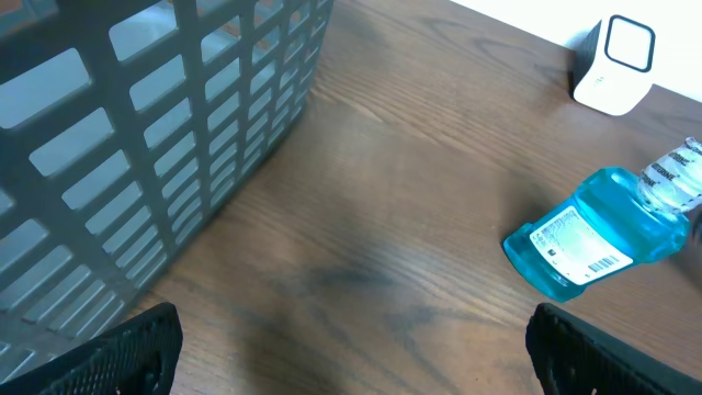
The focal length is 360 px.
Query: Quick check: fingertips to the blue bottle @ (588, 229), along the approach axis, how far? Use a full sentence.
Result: To be level with the blue bottle @ (588, 229), the gripper must still advance 162 millimetres.
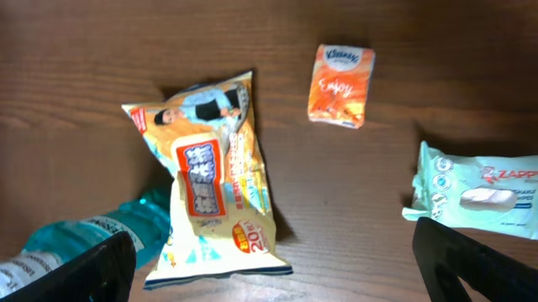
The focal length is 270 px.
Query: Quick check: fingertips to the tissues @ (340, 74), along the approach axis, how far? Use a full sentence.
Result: To be level with the tissues @ (340, 74), the gripper must still advance 192 millimetres.
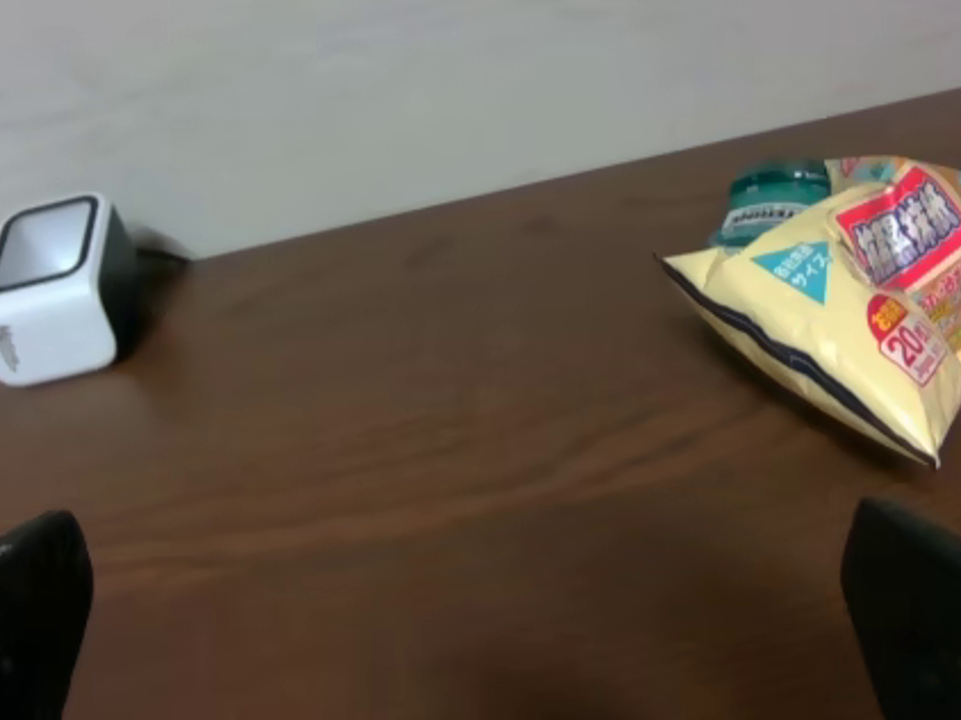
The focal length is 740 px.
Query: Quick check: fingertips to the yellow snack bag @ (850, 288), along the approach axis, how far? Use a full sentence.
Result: To be level with the yellow snack bag @ (850, 288), the gripper must still advance 185 millimetres.
